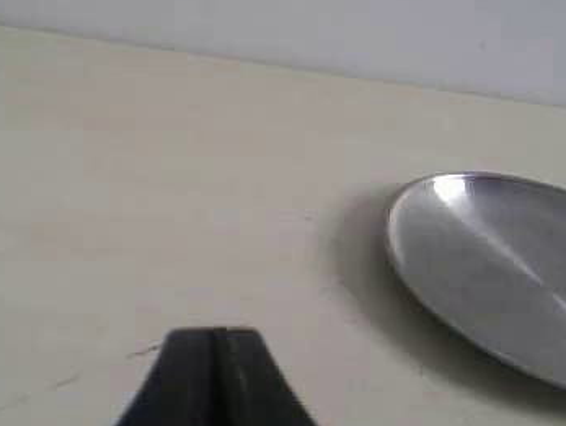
**Question:** Depth estimate for point (163, 310), please.
[A] 419 mm
[B] 220 mm
**Answer:** A

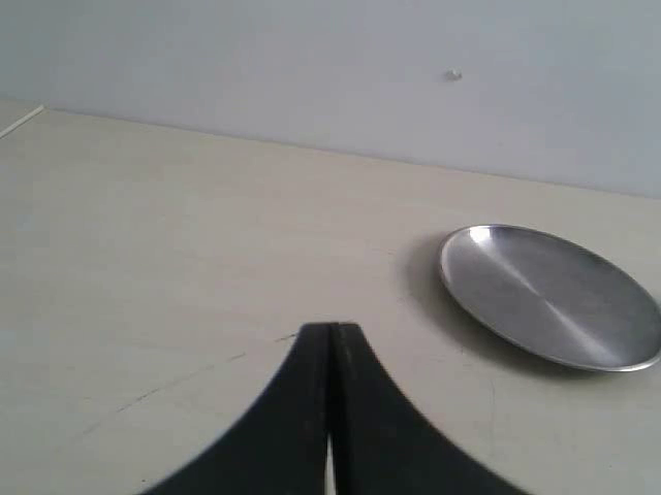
**Question:** Depth estimate for the plate near (551, 295), please.
[A] 485 mm
[B] 242 mm
[C] 121 mm
[D] 972 mm
**Answer:** A

